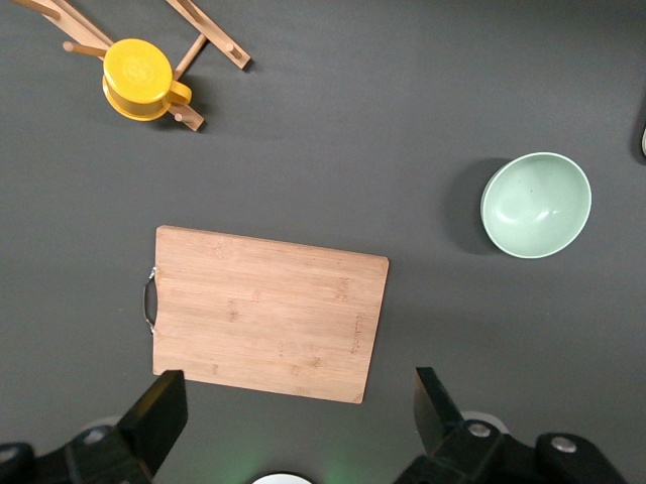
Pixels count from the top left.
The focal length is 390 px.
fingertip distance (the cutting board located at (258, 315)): 41.9 cm
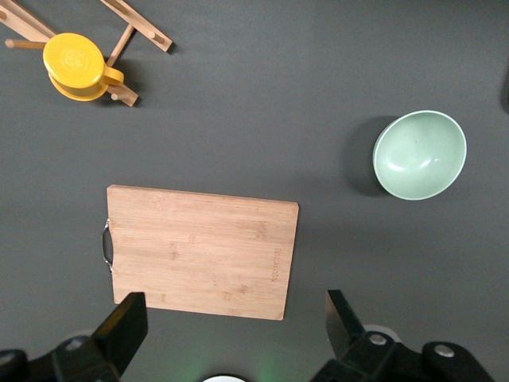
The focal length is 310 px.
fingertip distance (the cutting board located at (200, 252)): 40.1 cm
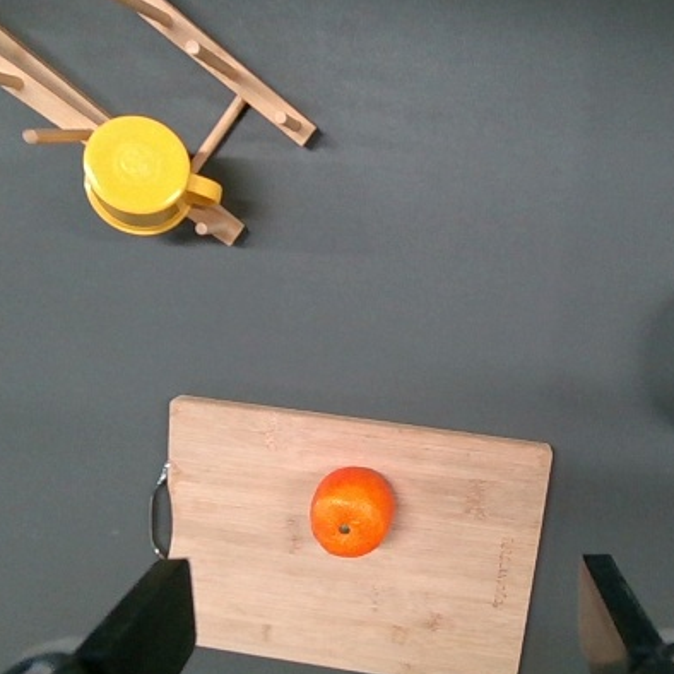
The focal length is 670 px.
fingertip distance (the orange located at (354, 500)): 36.4 cm
